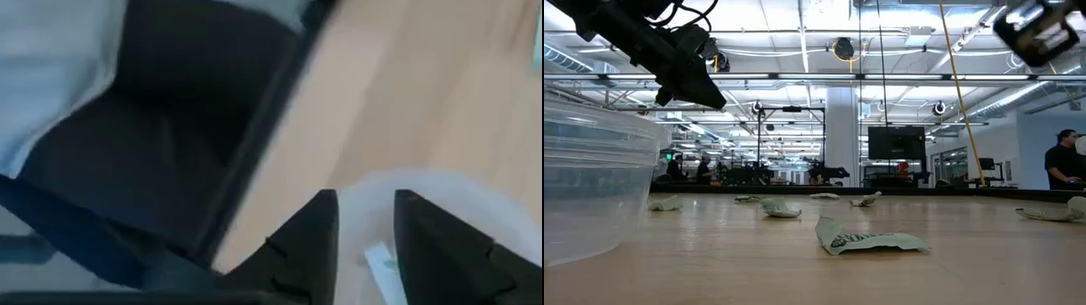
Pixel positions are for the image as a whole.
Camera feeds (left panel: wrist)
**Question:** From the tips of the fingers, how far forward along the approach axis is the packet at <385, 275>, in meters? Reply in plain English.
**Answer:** In the gripper's forward direction, the gap from the tips to the packet at <385, 275> measures 0.072 meters.

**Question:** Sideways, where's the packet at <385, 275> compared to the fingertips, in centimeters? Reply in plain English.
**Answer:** Seen from the wrist camera, the packet at <385, 275> is offset from the fingertips by 2.0 centimeters right.

